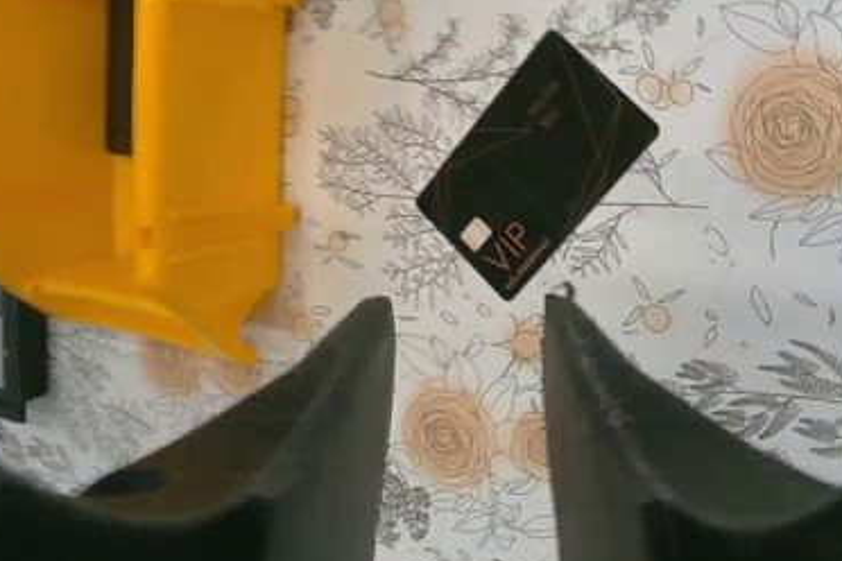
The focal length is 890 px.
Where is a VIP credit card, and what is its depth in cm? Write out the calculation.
Position in the image: (560, 132)
Edges: (458, 248), (606, 80)
Size in the image = √((606 - 458)² + (248 - 80)²) = 224 px
Actual size ≈ 8.3 cm
Depth = focal length × actual size / size in the image = 890 × 8.3 / 224 = 33.0 cm
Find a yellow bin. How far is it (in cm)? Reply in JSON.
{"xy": [152, 240], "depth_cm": 29.7}
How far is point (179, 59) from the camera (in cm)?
30.1
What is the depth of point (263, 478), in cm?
7.4
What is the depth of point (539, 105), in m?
0.31
